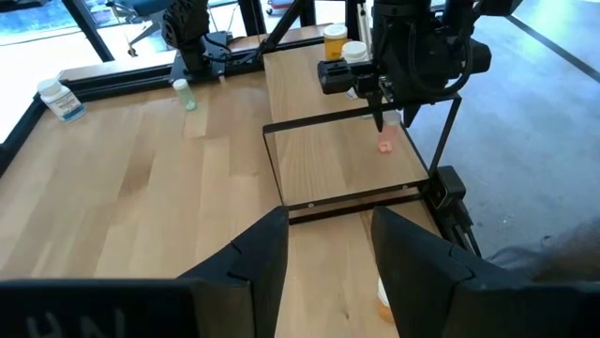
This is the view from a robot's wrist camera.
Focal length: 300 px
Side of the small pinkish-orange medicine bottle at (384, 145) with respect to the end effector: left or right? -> right
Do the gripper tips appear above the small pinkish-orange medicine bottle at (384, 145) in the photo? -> no
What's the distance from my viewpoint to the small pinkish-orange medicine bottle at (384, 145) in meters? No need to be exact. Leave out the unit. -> 0.45
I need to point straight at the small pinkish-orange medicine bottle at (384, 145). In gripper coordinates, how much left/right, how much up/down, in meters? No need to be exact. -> 0.11 to the right, then 0.06 down
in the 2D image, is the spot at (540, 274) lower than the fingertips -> yes
